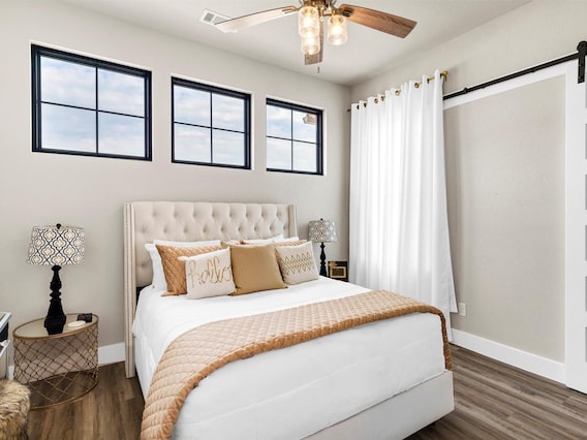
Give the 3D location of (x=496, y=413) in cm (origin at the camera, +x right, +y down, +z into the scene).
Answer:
(127, 121, 208)

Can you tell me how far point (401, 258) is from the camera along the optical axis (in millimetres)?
3548

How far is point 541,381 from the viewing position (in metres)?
2.47

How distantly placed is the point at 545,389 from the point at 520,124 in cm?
202

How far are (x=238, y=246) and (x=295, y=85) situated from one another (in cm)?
217

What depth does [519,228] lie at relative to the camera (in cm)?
273

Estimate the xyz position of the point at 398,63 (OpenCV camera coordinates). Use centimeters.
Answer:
(115, -171, 369)

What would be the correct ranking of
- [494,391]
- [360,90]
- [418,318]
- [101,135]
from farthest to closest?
[360,90] > [101,135] > [494,391] > [418,318]

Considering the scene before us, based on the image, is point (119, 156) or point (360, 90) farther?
point (360, 90)

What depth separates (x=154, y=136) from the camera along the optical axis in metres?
3.12

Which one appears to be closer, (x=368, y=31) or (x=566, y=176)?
(x=566, y=176)

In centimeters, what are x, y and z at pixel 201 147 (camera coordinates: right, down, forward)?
(-92, -73, 346)

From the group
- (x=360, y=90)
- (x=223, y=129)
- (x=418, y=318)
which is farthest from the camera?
(x=360, y=90)

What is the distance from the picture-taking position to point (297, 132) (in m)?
4.11

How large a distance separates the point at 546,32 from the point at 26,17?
12.9 feet

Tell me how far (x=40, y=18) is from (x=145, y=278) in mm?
2149

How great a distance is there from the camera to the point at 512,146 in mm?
2771

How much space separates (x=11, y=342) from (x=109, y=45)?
8.02 ft

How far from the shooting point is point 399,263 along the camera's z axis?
3.58 m

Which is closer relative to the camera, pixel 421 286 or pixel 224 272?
pixel 224 272

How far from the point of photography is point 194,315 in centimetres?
200

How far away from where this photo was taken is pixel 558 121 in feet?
8.11

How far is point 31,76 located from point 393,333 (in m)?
3.17
